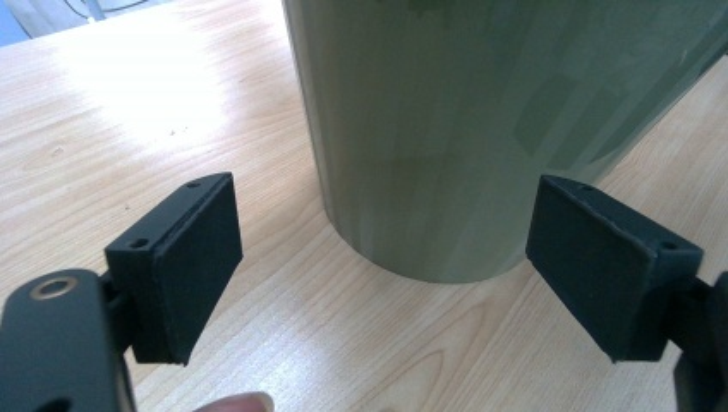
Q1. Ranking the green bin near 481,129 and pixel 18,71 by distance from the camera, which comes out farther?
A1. Pixel 18,71

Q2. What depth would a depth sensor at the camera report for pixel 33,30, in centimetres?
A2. Around 161.2cm

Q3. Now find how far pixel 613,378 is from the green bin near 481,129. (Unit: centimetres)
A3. Around 16.1cm

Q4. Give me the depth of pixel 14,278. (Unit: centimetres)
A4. Around 21.5cm

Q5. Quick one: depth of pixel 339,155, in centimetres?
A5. Around 17.4cm

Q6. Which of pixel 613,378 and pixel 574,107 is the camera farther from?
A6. Pixel 613,378

